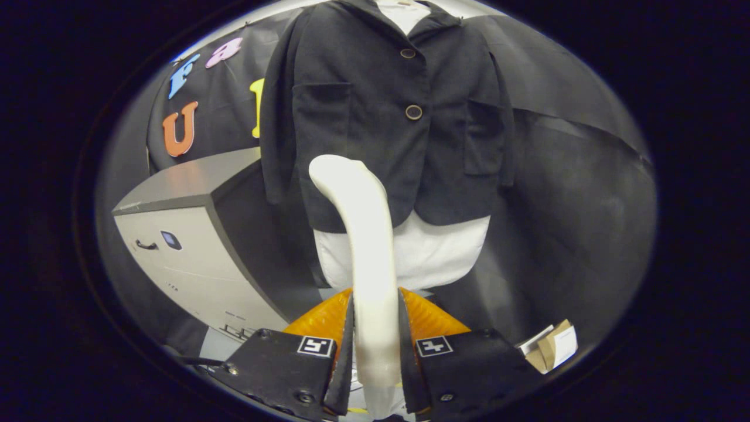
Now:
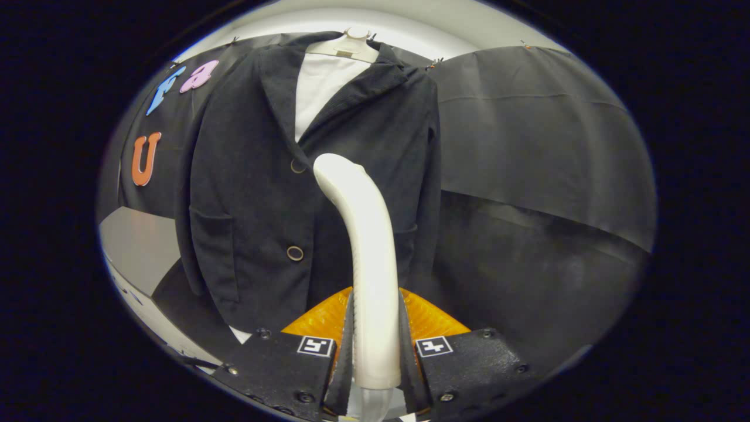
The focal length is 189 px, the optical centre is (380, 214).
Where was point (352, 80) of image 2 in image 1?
[426, 16]
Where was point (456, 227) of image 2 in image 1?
[514, 138]
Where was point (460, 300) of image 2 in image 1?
[526, 209]
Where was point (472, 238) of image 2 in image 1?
[530, 147]
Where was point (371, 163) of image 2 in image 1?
[460, 60]
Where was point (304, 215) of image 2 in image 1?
[425, 82]
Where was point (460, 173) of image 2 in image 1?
[509, 94]
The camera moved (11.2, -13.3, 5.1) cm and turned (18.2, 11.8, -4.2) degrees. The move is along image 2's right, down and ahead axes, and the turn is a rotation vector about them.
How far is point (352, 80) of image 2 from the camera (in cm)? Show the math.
In image 1: (426, 16)
Lens distortion: too large to triangulate
Estimated depth ≈ 18.9 cm
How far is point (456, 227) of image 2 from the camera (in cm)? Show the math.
In image 1: (514, 138)
Lens distortion: too large to triangulate
Estimated depth ≈ 52.4 cm
